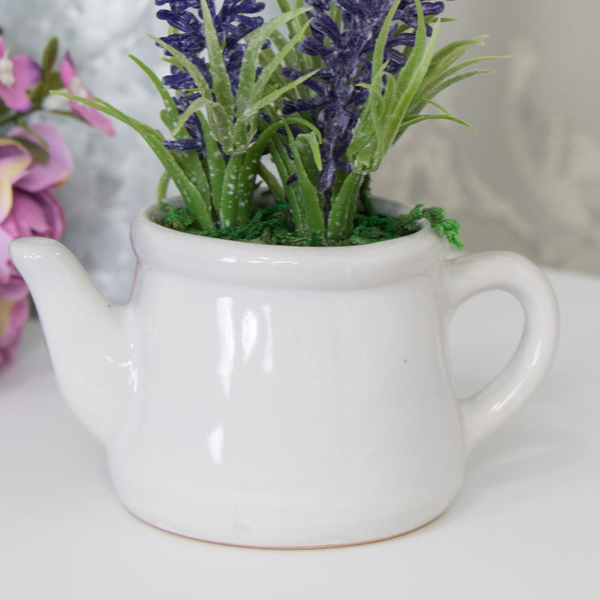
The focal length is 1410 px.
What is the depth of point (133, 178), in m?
0.638
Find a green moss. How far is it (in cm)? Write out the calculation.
Pixel: (286, 232)
Opposite edges: (162, 223), (459, 228)
Apparent size = sqrt((459 - 162)^2 + (228 - 223)^2) = 297 px
True size: about 9.5 cm
Depth = focal length * true size / apparent size = 1410 * 9.5 / 297 = 45.1 cm
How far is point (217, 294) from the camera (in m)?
0.421
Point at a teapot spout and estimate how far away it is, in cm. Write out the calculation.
Pixel: (79, 334)
Opposite edges: (38, 238), (116, 425)
Apparent size = sqrt((116 - 38)^2 + (425 - 238)^2) = 203 px
True size: about 6.5 cm
Depth = focal length * true size / apparent size = 1410 * 6.5 / 203 = 45.1 cm
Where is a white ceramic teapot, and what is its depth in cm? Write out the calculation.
Pixel: (284, 381)
Opposite edges: (55, 370), (532, 388)
Apparent size = sqrt((532 - 55)^2 + (388 - 370)^2) = 477 px
True size: about 14.4 cm
Depth = focal length * true size / apparent size = 1410 * 14.4 / 477 = 42.6 cm
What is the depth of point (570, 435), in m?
0.520
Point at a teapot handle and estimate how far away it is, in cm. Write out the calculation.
Pixel: (530, 343)
Opposite edges: (505, 420), (506, 252)
Apparent size = sqrt((506 - 505)^2 + (420 - 252)^2) = 168 px
True size: about 5.5 cm
Depth = focal length * true size / apparent size = 1410 * 5.5 / 168 = 46.2 cm
